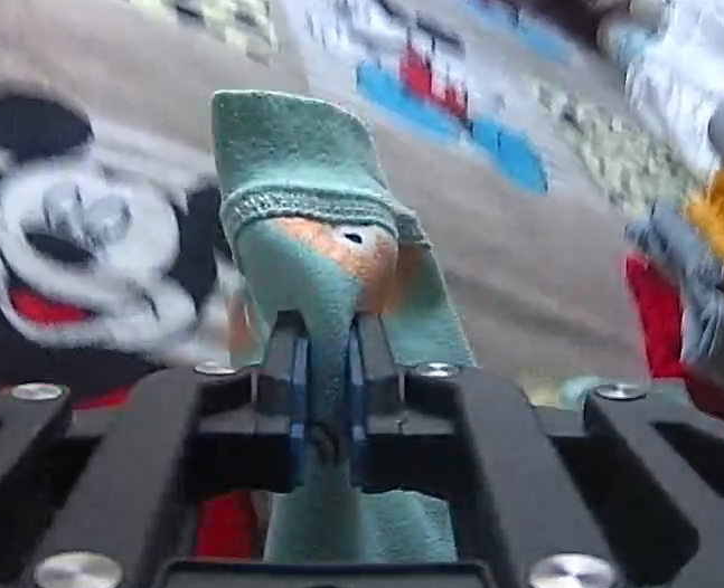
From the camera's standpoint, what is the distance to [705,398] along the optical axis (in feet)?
1.554

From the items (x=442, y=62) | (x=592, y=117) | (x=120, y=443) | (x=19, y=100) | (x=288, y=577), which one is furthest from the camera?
(x=592, y=117)

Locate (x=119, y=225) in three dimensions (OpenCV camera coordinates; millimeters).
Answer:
(-101, -27, 336)

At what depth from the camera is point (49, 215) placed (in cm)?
31.7

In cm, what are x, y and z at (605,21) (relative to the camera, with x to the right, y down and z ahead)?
(41.5, -44.5, 129.9)

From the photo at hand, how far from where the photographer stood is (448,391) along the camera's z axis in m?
0.108

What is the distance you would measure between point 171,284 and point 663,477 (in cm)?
27.0

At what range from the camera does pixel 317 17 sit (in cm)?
68.6

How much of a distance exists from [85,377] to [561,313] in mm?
310

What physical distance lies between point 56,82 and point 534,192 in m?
0.376

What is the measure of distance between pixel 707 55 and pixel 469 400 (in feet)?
3.598

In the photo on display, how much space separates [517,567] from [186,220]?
316mm

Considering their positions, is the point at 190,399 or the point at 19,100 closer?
the point at 190,399

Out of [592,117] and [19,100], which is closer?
[19,100]

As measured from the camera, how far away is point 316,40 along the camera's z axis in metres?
0.636

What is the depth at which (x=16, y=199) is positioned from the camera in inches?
12.24

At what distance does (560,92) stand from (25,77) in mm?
713

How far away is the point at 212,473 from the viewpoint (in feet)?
0.338

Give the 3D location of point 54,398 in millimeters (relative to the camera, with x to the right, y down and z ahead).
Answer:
(-37, 14, 96)

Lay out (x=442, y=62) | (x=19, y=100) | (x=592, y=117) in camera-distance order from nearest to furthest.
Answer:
(x=19, y=100)
(x=442, y=62)
(x=592, y=117)

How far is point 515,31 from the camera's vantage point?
3.503 feet

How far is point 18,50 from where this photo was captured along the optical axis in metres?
0.395

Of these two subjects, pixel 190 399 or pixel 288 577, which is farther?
pixel 190 399
